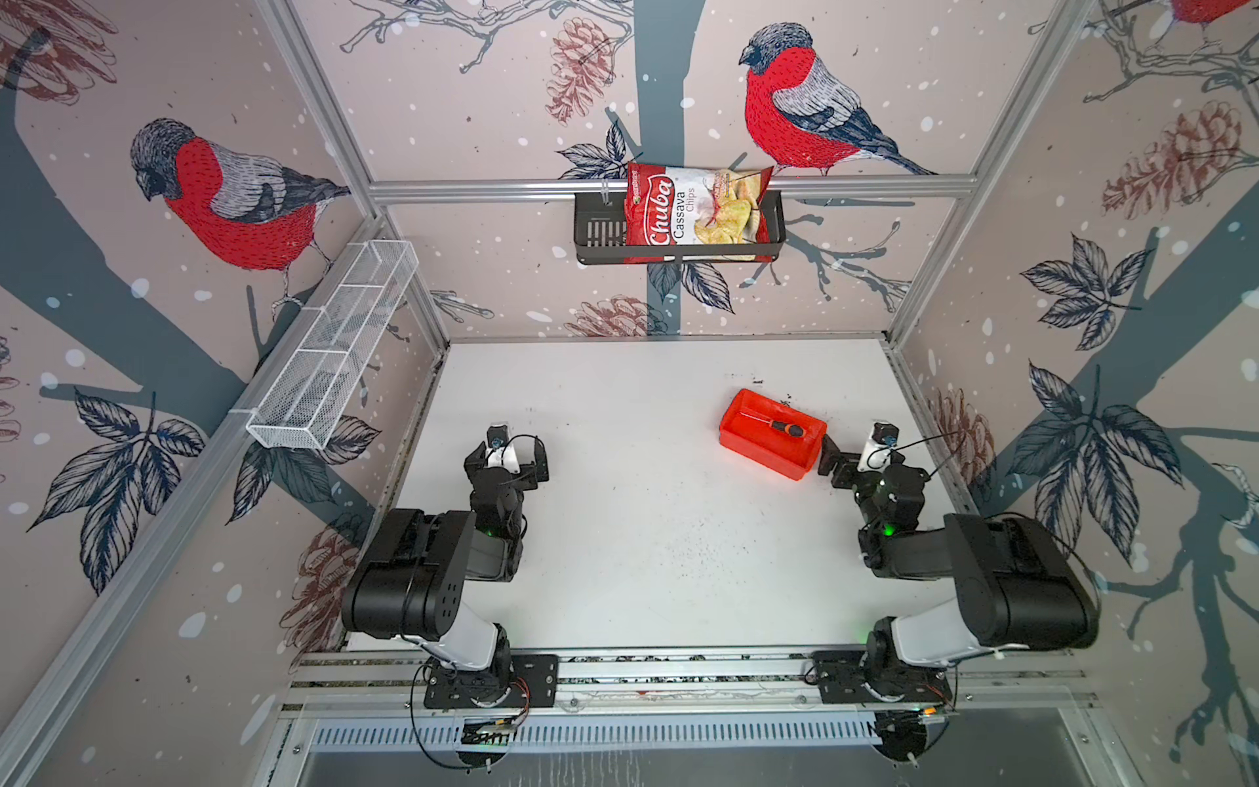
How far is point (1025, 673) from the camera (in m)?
0.76
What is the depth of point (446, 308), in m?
1.21
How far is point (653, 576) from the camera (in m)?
0.86
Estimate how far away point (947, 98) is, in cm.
85.4
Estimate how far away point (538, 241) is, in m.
1.06
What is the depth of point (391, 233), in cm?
101.1
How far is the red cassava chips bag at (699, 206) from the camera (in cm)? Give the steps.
Physical size ≈ 13.4 cm
Edge pixels: (699, 167), (699, 244)
Size in the image = 244 − 167 = 77 px
Focal length ≈ 480 px
Distance from the camera = focal length × physical size / size in the image = 480 × 13.4 / 77 = 83.5 cm
